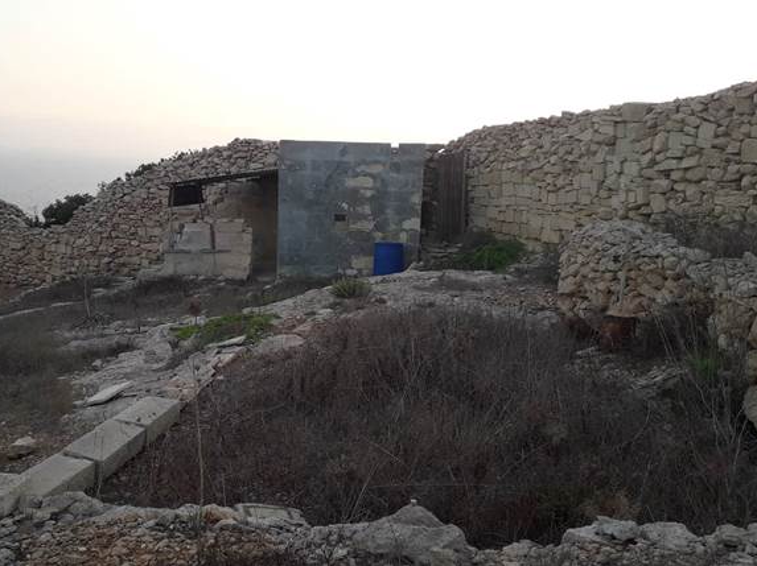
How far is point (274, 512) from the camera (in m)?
3.27
